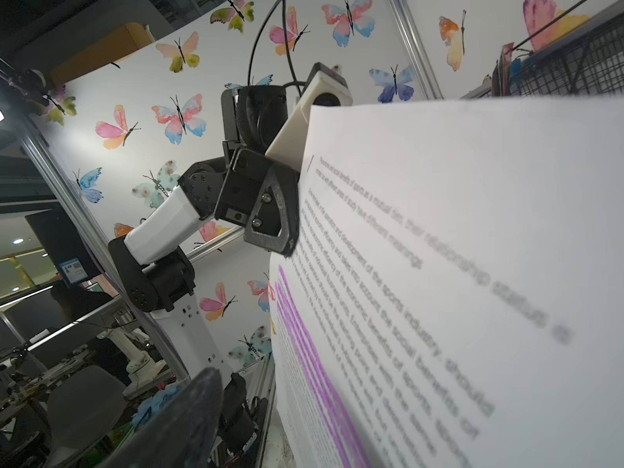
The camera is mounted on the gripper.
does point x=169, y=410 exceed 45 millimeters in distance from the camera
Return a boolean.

true

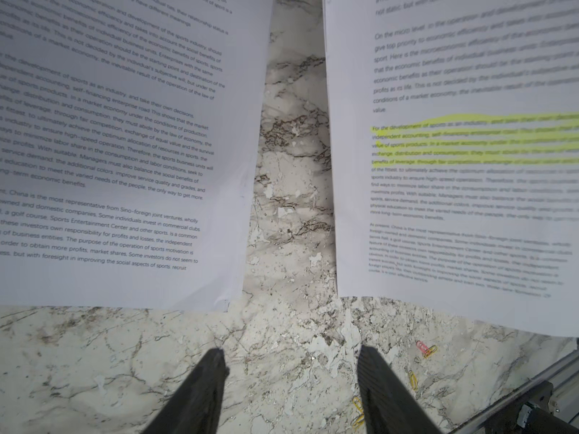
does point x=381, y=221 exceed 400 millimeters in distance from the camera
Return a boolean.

false

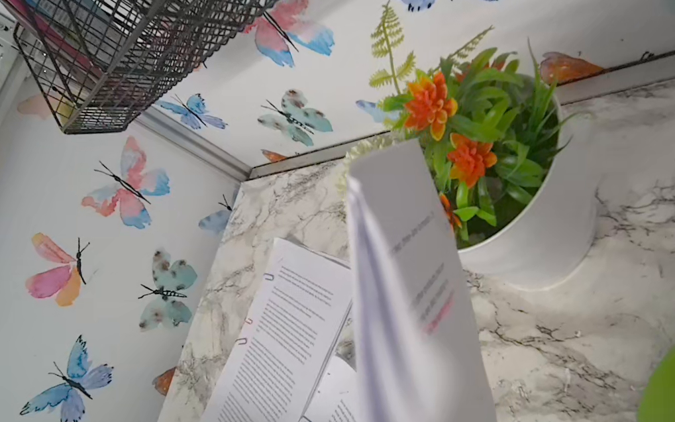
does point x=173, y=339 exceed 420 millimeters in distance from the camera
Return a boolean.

true

